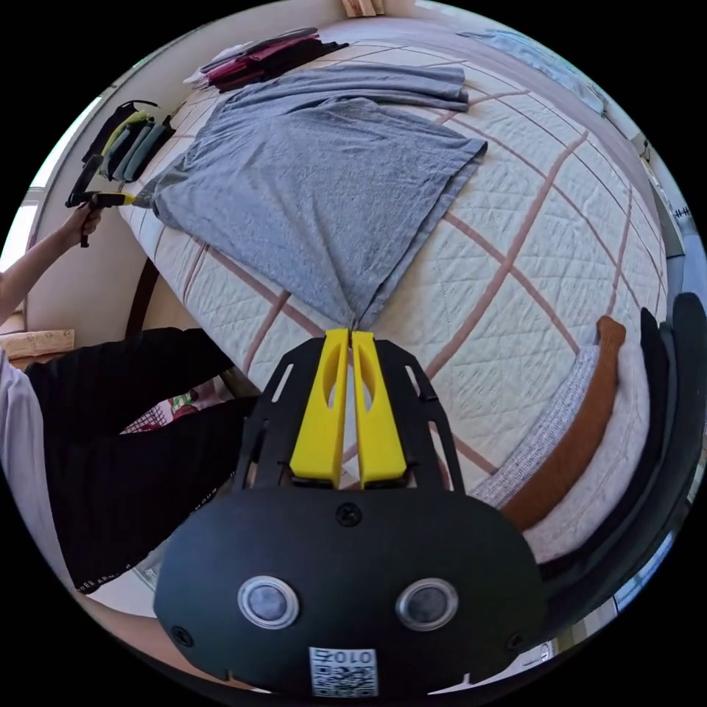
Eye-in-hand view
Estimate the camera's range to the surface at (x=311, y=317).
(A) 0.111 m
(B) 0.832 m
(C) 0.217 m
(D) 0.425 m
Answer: C
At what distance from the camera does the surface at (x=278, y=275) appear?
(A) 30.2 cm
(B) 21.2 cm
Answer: B
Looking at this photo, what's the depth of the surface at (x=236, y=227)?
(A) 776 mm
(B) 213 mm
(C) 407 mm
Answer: B
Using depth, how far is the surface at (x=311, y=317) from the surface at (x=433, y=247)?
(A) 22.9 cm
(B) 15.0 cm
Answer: B
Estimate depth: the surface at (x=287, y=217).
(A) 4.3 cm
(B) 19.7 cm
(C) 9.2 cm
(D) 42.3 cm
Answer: B
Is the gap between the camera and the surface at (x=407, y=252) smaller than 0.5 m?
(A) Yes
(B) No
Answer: A
